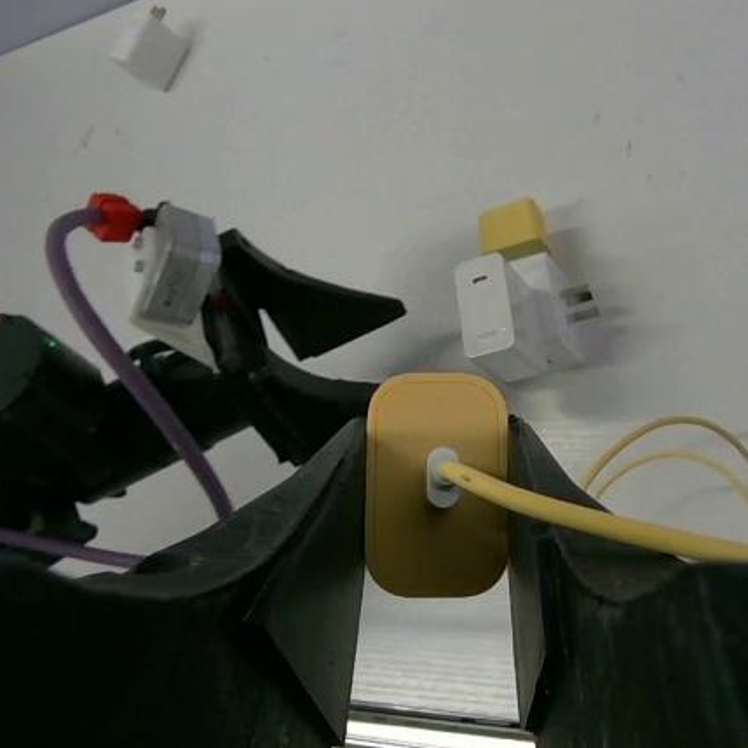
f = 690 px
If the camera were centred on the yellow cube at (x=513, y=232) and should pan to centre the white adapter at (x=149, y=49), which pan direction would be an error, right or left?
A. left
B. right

B

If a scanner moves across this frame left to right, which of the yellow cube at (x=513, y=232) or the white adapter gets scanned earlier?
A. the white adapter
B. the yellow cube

A

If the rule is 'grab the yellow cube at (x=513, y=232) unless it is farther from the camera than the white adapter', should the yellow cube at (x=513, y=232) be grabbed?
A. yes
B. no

A

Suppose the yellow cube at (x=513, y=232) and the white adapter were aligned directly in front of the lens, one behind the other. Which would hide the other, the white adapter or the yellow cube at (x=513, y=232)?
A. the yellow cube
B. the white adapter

A

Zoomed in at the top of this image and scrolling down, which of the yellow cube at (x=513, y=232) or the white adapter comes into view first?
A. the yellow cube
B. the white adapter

B

